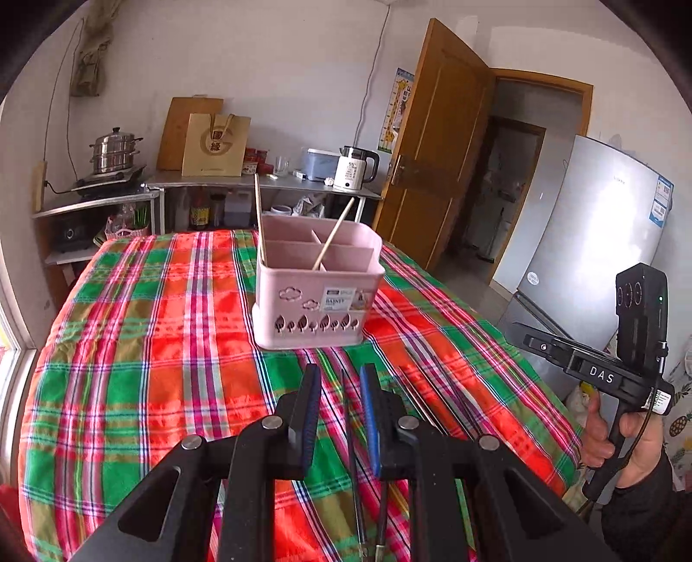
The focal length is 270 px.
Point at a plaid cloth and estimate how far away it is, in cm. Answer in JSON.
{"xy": [150, 356], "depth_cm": 24.7}
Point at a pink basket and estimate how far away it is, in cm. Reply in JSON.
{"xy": [303, 307], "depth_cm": 30.6}
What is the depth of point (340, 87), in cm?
128.2
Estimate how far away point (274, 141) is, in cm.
135.1
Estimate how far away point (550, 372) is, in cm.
85.7
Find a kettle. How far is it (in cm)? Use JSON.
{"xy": [351, 164], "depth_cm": 120.9}
